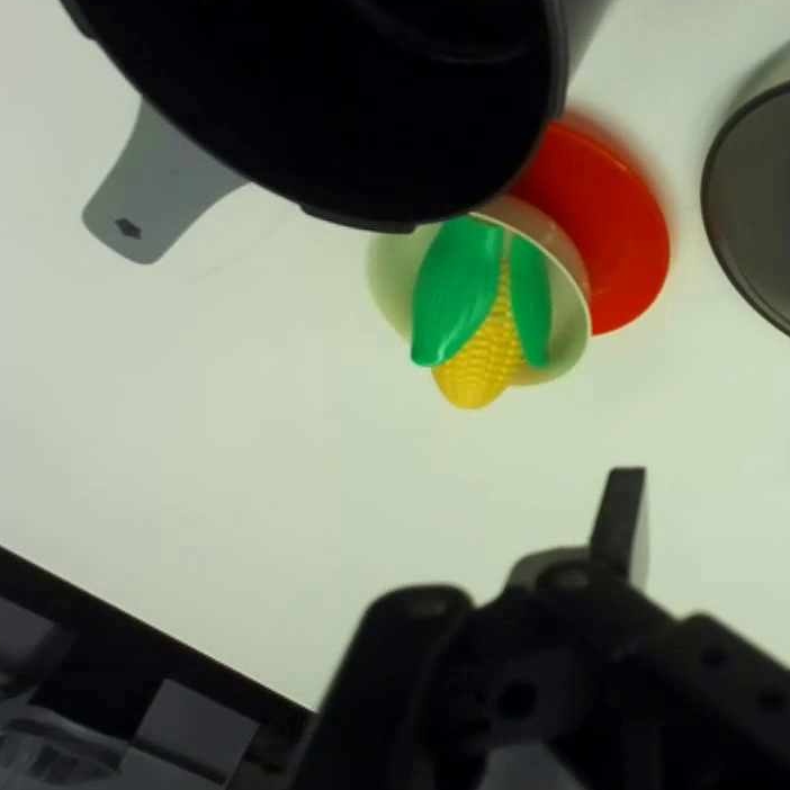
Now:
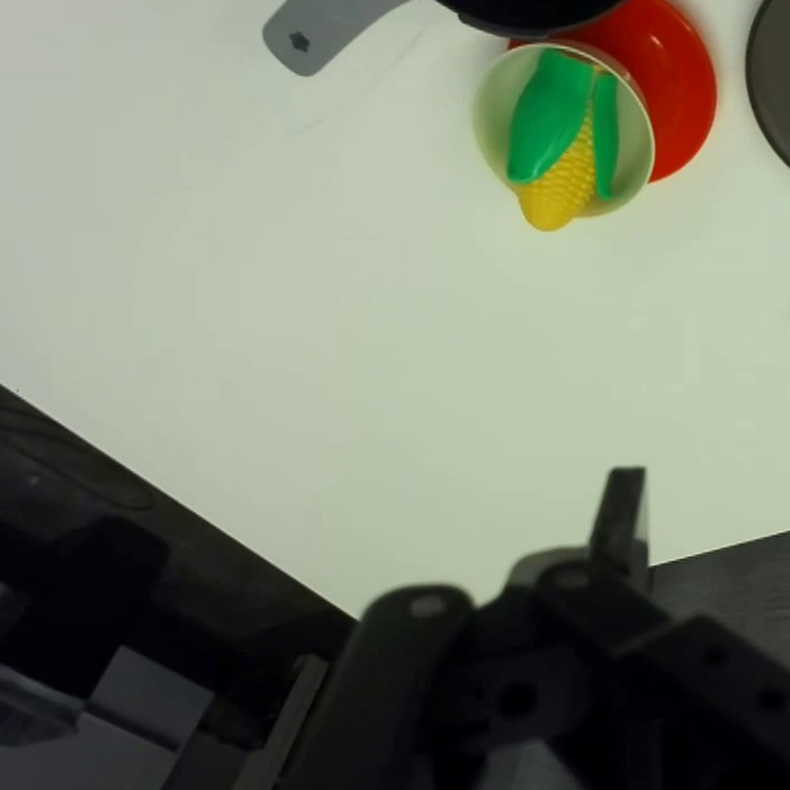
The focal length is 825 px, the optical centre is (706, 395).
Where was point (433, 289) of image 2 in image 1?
[374, 434]
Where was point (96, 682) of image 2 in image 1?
[140, 719]
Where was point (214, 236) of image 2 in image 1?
[128, 382]
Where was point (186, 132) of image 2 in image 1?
[76, 280]
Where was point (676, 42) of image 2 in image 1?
[613, 184]
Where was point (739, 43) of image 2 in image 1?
[693, 183]
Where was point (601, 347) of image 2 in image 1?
[568, 492]
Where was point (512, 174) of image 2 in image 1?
[416, 358]
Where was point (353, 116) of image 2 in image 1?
[255, 262]
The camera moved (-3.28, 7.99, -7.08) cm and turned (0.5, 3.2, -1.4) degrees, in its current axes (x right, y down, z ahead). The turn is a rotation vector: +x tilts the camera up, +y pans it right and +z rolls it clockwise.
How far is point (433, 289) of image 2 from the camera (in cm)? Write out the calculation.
Same point in image 1: (374, 434)
Lens distortion: small
Corrected for the turn = (374, 434) rotated by (-0.5, -3.2, 1.4) degrees = (318, 433)
Shift in y = 433 − 289 = 144 px
Pixels from centre = 433 − 395 = 38 px
Depth = (focal length × move down − pixels from centre × move ahead) ÷ shift = (825 × 7.99 − 38 × (-7.08)) ÷ 144 = (6591.75 − (-269.04)) ÷ 144 = 6860.79 ÷ 144 = 47.6 cm
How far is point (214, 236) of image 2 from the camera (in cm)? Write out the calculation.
Same point in image 1: (128, 382)
Lens distortion: small
Corrected for the turn = (128, 382) rotated by (-0.5, -3.2, 1.4) degrees = (57, 374)
Shift in x = 57 − 214 = -157 px
Pixels from centre = 57 − 706 = -649 px
Depth = (focal length × move right − pixels from centre × move ahead) ÷ shift = (825 × (-3.28) − (-649) × (-7.08)) ÷ (-157) = (-2706 − 4594.92) ÷ (-157) = -7300.92 ÷ (-157) = 46.5 cm
